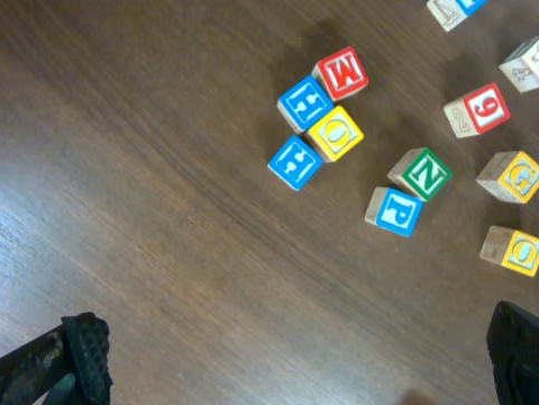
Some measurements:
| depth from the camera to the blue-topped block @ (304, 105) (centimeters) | 26.9 |
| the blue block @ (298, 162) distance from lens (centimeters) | 27.1 |
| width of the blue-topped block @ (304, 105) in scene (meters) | 0.034 |
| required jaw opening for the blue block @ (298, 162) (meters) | 0.029 |
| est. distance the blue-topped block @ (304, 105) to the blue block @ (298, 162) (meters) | 0.042 |
